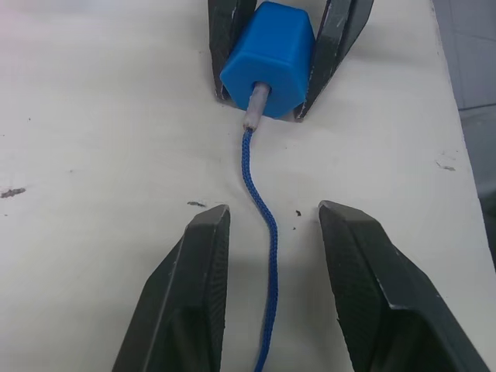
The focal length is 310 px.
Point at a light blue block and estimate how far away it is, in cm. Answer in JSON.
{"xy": [271, 53], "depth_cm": 10.0}
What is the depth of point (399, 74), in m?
0.14
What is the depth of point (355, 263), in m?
0.07
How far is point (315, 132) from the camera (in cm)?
11.8
